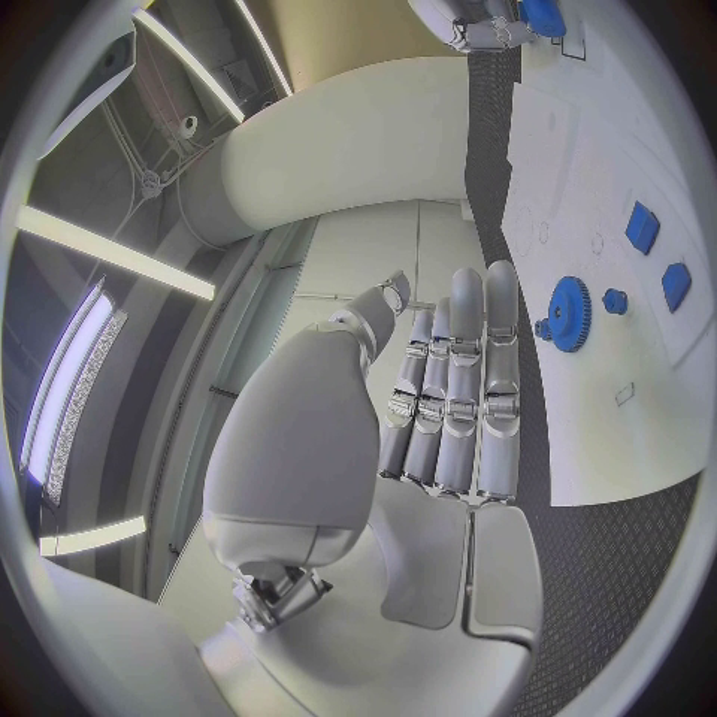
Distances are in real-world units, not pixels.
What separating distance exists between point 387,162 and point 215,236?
154.9 cm

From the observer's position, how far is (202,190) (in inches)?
40.97

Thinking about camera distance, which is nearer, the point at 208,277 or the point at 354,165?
the point at 354,165

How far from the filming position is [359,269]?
1.31m

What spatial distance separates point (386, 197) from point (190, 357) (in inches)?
61.74

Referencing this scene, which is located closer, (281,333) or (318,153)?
(318,153)

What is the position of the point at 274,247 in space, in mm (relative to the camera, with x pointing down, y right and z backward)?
(-885, -857, -1757)

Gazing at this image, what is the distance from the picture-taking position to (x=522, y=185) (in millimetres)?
196

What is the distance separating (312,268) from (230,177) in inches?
31.96

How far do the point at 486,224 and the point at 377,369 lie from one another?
28.94 inches

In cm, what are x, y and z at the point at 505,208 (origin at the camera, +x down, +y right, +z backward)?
(-21.2, 24.8, -26.4)

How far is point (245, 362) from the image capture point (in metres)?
1.36

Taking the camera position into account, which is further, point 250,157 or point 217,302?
point 217,302

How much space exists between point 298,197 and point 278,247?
72.6 centimetres

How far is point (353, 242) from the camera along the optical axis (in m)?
1.41

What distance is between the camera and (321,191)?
1111 millimetres

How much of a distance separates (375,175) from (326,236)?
2.107ft

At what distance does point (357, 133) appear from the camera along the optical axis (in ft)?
2.60

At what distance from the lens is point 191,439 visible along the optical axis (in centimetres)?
113.0

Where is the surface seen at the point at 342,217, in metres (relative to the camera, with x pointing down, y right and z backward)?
(-0.965, -0.165, -1.548)

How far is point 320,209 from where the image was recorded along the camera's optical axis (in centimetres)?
123.2
